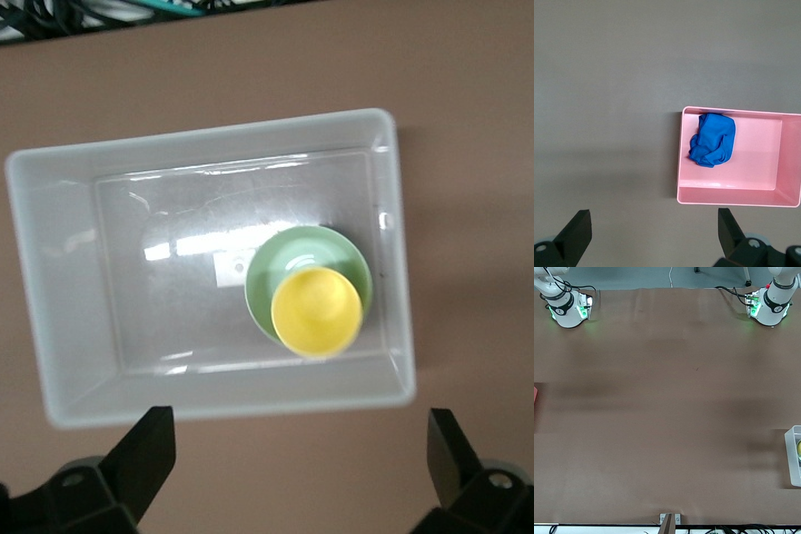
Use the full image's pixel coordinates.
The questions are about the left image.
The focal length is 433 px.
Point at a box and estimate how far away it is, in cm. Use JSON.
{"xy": [36, 290], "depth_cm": 37.0}
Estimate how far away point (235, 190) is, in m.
0.452
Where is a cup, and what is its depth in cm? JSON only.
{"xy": [316, 312], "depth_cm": 37.8}
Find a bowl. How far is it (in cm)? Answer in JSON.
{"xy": [293, 255], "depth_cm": 45.2}
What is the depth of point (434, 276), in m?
0.452
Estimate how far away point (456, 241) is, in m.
0.447
